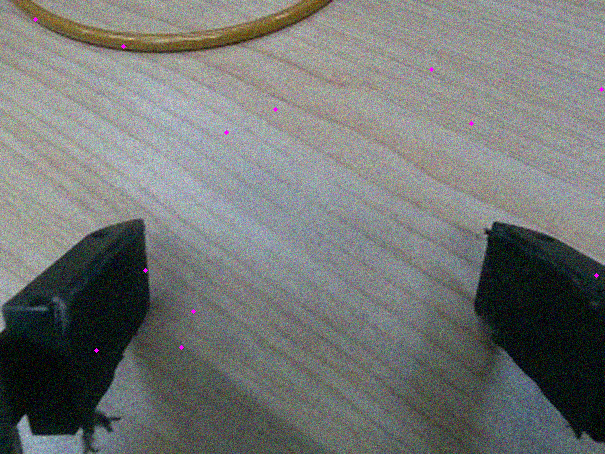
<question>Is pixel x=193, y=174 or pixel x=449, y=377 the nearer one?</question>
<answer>pixel x=449, y=377</answer>
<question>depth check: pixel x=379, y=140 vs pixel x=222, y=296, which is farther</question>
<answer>pixel x=379, y=140</answer>
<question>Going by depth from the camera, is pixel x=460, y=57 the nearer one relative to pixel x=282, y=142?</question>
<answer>no</answer>
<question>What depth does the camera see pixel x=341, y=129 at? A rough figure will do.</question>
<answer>about 127 mm</answer>
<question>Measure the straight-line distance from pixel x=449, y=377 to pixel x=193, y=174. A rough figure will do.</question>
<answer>about 84 mm</answer>
